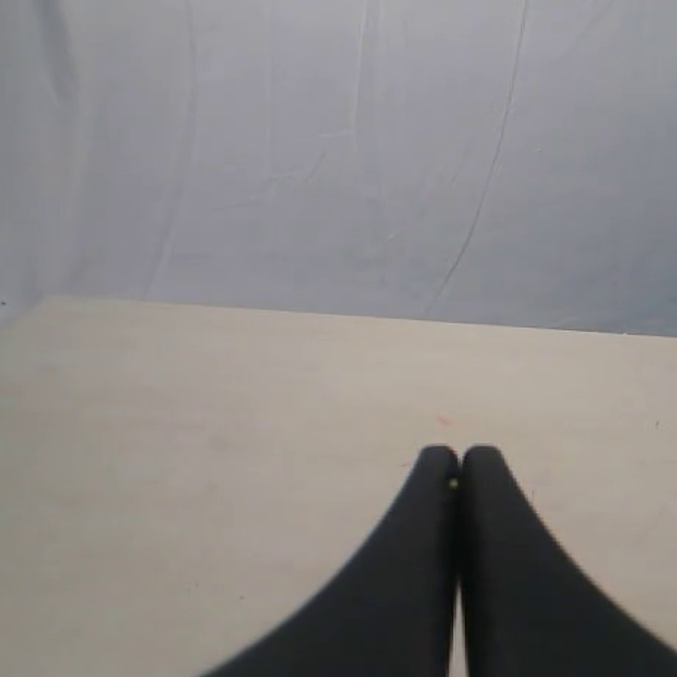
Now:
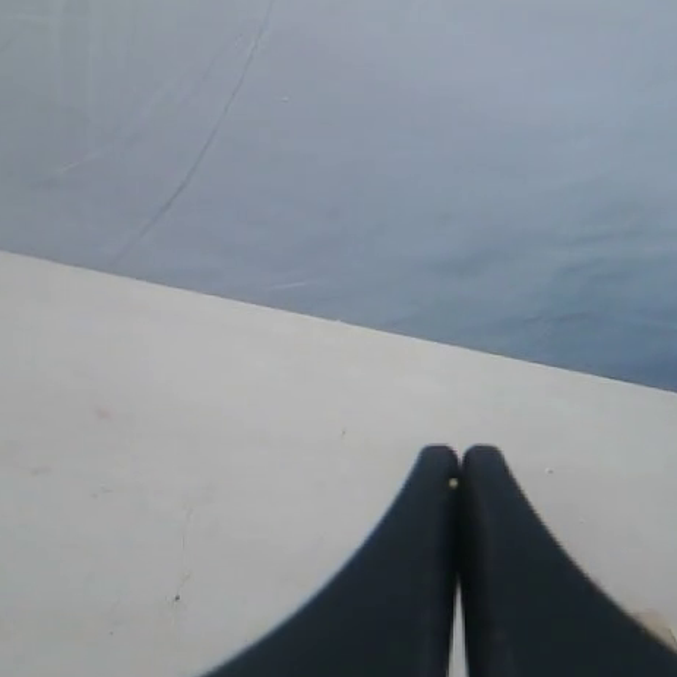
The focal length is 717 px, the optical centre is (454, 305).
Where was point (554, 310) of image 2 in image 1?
out of view
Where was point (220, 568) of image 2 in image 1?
[568, 533]
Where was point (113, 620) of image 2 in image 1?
hidden
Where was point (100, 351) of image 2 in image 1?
[427, 376]
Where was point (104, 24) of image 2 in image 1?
[387, 123]
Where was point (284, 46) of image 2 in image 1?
[531, 101]
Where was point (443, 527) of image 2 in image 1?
on the gripper
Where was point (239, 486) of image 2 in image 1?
[568, 469]
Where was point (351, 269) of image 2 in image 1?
[624, 295]
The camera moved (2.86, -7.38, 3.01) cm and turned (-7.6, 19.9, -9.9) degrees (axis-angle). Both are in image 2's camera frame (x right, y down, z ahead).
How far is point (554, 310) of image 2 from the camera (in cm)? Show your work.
Match in image 1: out of view, so can't triangulate
Estimated depth ≈ 90.1 cm
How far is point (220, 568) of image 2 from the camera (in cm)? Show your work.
Match in image 1: (568, 533)
Lens distortion: small
Corrected for the turn = (568, 533) rotated by (7.6, -19.9, 9.9) degrees = (285, 428)
Disparity in y = 428 − 568 = -140 px
Pixels from centre = 428 − 305 = 123 px
Depth = (focal length × move down − pixels from centre × move ahead) ÷ disparity = (717 × (-7.38) − 123 × 3.01) ÷ (-140) = (-5291.46 − 370.23) ÷ (-140) = -5661.69 ÷ (-140) = 40.4 cm
